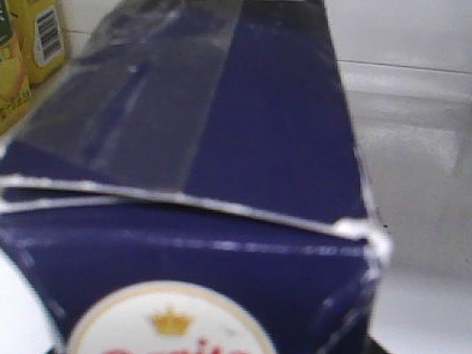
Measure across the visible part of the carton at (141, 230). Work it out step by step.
Actual size ≈ 3.8 cm
Edge pixels: (12, 261), (364, 177)
Apparent size = √((364 - 12)² + (261 - 177)²) = 362 px
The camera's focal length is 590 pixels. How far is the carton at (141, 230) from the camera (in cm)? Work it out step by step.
Distance = focal length × actual size / apparent size = 590 × 3.8 / 362 = 6.2 cm
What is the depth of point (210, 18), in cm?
10.3
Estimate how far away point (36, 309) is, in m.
0.214
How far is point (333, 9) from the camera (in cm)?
35.2
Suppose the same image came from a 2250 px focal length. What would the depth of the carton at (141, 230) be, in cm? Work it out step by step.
Distance = focal length × actual size / apparent size = 2250 × 3.8 / 362 = 23.6 cm
